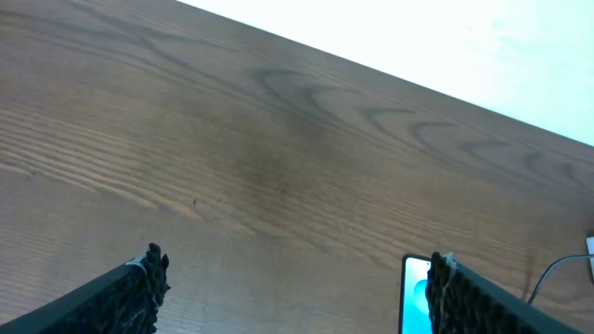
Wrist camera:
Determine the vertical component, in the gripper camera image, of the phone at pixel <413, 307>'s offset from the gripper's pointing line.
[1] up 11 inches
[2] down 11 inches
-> [2]
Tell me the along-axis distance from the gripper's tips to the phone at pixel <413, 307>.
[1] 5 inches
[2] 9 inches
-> [2]
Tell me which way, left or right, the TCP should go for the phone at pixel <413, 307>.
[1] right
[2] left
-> [1]
